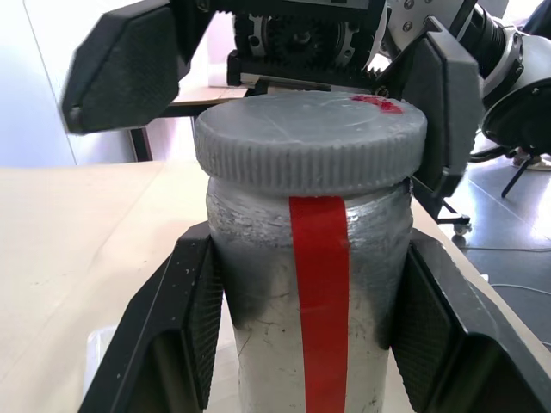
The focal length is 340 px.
Input: Given the spot at (300, 361) and the spot at (53, 364), return the one farther from the camera.
Output: It would be the spot at (53, 364).
Input: For the spot at (328, 102) and the spot at (248, 59), whose distance to the camera is larger?
Output: Farther: the spot at (248, 59)
Input: depth of the spot at (190, 355)
Output: Its depth is about 6.2 cm.
